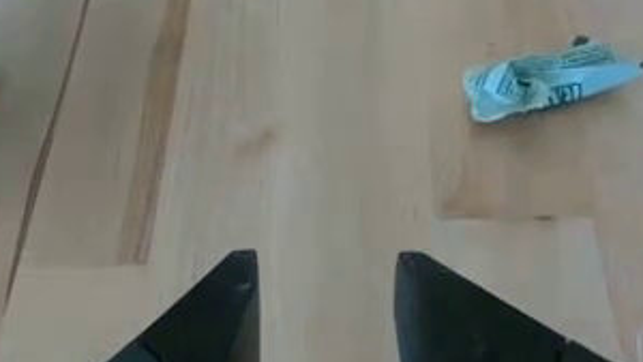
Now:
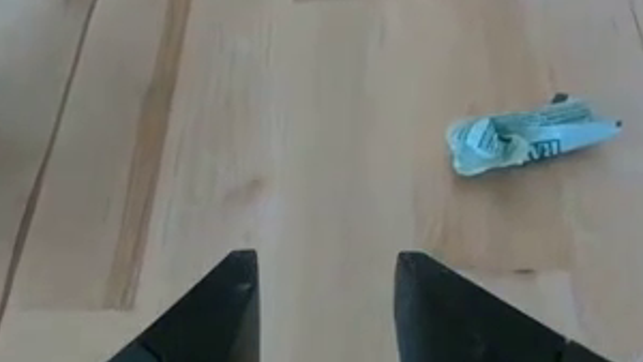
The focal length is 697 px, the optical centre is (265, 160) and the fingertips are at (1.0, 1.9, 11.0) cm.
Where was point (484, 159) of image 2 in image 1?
[502, 105]
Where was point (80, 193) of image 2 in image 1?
[90, 149]
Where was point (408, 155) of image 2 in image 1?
[423, 103]
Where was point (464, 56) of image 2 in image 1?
[480, 2]
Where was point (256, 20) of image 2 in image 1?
out of view
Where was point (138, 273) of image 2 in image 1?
[151, 228]
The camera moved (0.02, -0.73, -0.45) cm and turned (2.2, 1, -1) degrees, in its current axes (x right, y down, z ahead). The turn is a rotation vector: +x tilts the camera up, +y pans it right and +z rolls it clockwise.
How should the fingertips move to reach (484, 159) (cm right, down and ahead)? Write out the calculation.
In image 1: (502, 105)
Lens distortion: small
Without the rotation = (502, 105) rotated by (-2.2, -1, 1) degrees = (489, 136)
Parallax in y = 136 - 159 = -23 px
Pixels from centre = 136 - 160 = -24 px
Depth = (focal length × move down - pixels from centre × move ahead) / parallax = (697 × (-0.73) - (-24) × (-0.45)) / (-23) = (-508.81 - 10.8) / (-23) = -519.61 / (-23) = 22.6 cm
Right of the camera = (x - centre x) × depth / focal length = (484 - 265) × 22.6 / 697 = 7.1 cm
Down from the camera = (y - centre y) × depth / focal length = (159 - 160) × 22.6 / 697 = 0.0 cm
Offset = (right, down, depth) - fingertips = (7.1, 0.0, 22.6) - (1.0, 1.9, 11.0) = (6.1, -1.9, 11.6) cm
Would the fingertips close on that exact spot? no
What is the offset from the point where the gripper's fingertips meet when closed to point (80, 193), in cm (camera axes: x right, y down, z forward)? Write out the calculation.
In image 1: (90, 149)
Lens distortion: small
Without the rotation = (90, 149) rotated by (-2.2, -1, 1) degrees = (77, 173)
Parallax in y = 173 - 193 = -20 px
Pixels from centre = 173 - 160 = 13 px
Depth = (focal length × move down - pixels from centre × move ahead) / parallax = (697 × (-0.73) - 13 × (-0.45)) / (-20) = (-508.81 - (-5.85)) / (-20) = -502.96 / (-20) = 25.1 cm
Right of the camera = (x - centre x) × depth / focal length = (80 - 265) × 25.1 / 697 = -6.7 cm
Down from the camera = (y - centre y) × depth / focal length = (193 - 160) × 25.1 / 697 = 1.2 cm
Offset = (right, down, depth) - fingertips = (-6.7, 1.2, 25.1) - (1.0, 1.9, 11.0) = (-7.7, -0.7, 14.1) cm
Would the fingertips close on that exact spot? no
